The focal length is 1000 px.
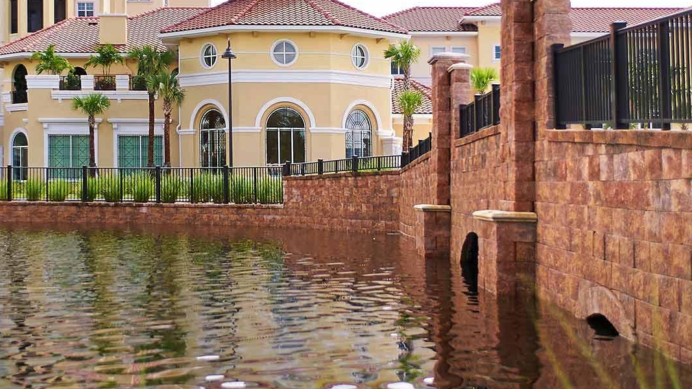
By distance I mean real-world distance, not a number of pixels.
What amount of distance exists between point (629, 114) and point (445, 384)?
3.73m

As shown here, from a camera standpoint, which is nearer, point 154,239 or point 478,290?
point 478,290

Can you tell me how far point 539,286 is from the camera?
12.6 meters

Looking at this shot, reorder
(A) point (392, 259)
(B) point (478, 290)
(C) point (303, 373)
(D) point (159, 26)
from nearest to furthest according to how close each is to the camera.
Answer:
(C) point (303, 373), (B) point (478, 290), (A) point (392, 259), (D) point (159, 26)

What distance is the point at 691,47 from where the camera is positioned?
880 cm

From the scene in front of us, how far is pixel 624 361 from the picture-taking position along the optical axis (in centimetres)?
880

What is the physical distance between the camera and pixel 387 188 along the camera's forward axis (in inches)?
1059

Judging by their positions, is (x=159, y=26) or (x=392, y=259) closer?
(x=392, y=259)

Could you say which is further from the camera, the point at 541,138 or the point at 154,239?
the point at 154,239

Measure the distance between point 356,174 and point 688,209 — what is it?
1996 cm

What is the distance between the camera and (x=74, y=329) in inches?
416

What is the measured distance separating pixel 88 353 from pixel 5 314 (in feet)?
9.40

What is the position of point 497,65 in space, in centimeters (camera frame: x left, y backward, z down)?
(-949, -6381, -815)

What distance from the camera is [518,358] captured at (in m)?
9.15

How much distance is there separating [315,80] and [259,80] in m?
2.42

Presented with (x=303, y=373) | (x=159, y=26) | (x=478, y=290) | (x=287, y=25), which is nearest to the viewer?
(x=303, y=373)

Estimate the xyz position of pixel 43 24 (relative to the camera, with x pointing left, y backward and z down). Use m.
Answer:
(18.63, -59.81, -10.47)

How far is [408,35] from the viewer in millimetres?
45480

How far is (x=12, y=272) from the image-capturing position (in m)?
16.2

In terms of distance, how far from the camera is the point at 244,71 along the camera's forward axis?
42.7 m

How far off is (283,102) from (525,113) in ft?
101

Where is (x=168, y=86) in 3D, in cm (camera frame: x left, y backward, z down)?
(799, -4449, -487)

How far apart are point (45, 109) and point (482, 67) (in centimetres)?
2603
